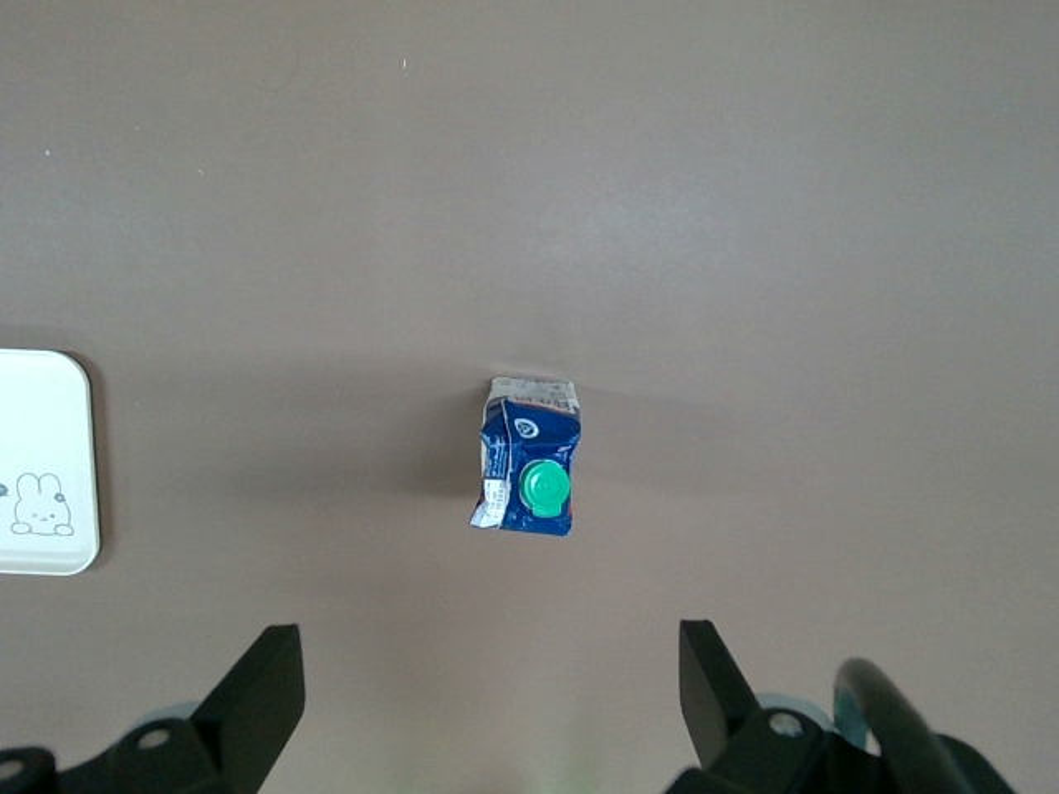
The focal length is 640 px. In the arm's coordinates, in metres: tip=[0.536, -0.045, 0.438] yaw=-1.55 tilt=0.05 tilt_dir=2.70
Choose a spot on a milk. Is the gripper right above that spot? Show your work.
Milk: at (530, 477)
Spot straight below the gripper: (521, 427)
Error right in the picture ≈ 0.005 m
Error up in the picture ≈ -0.028 m
Picture right, in the arm's axes = (cos(yaw), sin(yaw)) = (cos(-1.55), sin(-1.55)) = (0.021, -1.000)
Picture up, in the arm's axes = (-sin(yaw), cos(yaw)) = (1.000, 0.021)
Move = error right × picture right + error up × picture up = 0.005 × (0.021, -1.000) + (-0.028) × (1.000, 0.021) = (-0.028, -0.006) m
New position = tip + move = (0.536, -0.045) + (-0.028, -0.006) = (0.508, -0.051) m
Distance to move = √((-0.028)² + (-0.006)²) = 0.029 m
Lined up (within 0.02 m)? 0.029 ≥ 0.02, so no
